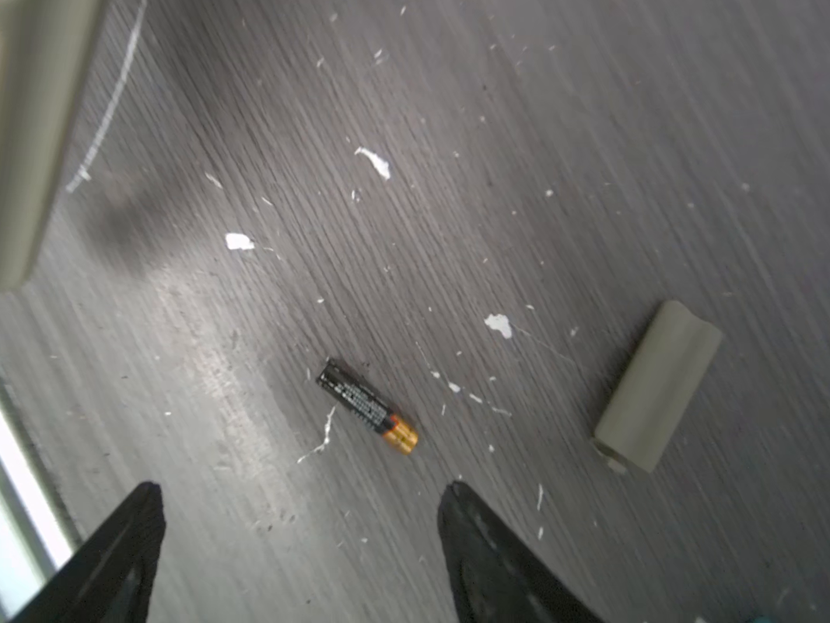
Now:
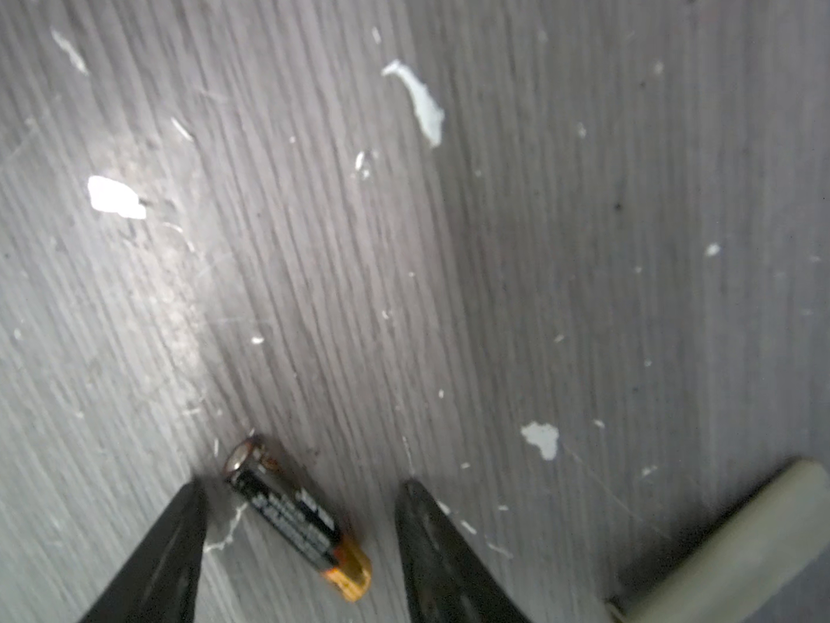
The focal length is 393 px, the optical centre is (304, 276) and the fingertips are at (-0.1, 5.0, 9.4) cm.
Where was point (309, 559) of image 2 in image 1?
[375, 424]
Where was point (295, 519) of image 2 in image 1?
[362, 398]
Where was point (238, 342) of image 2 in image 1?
[311, 304]
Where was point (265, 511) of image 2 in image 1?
[343, 395]
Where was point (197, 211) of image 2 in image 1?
[279, 238]
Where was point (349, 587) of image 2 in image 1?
[404, 440]
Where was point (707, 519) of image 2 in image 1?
[626, 356]
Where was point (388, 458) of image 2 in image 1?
[411, 358]
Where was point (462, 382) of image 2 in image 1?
[440, 299]
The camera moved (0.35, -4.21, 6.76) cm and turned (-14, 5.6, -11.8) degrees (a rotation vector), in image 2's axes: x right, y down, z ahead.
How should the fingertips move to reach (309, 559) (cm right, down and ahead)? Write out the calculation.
In image 1: (375, 424)
Lens distortion: small
Without the rotation = (375, 424) rotated by (14, -5.6, 11.8) degrees = (313, 328)
Parallax in y = 328 - 559 = -231 px
Pixels from centre = 328 - 276 = 52 px
Depth = (focal length * move down - pixels from centre * move ahead) / parallax = (393 * (-4.21) - 52 * 6.76) / (-231) = (-1654.53 - 351.52) / (-231) = -2006.05 / (-231) = 8.7 cm
Right of the camera: about 0.1 cm
Down from the camera: about 5.8 cm
Offset = (right, down, depth) - fingertips = (0.1, 5.8, 8.7) - (-0.1, 5.0, 9.4) = (0.2, 0.8, -0.7) cm
Between the fingers? yes
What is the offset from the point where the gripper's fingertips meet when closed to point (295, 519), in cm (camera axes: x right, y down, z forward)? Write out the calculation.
In image 1: (362, 398)
Lens distortion: small
Without the rotation = (362, 398) rotated by (14, -5.6, 11.8) degrees = (306, 303)
Parallax in y = 303 - 519 = -216 px
Pixels from centre = 303 - 276 = 27 px
Depth = (focal length * move down - pixels from centre * move ahead) / parallax = (393 * (-4.21) - 27 * 6.76) / (-216) = (-1654.53 - 182.52) / (-216) = -1837.05 / (-216) = 8.5 cm
Right of the camera: about -0.2 cm
Down from the camera: about 4.9 cm
Offset = (right, down, depth) - fingertips = (-0.2, 4.9, 8.5) - (-0.1, 5.0, 9.4) = (-0.1, -0.1, -0.9) cm
Between the fingers? yes
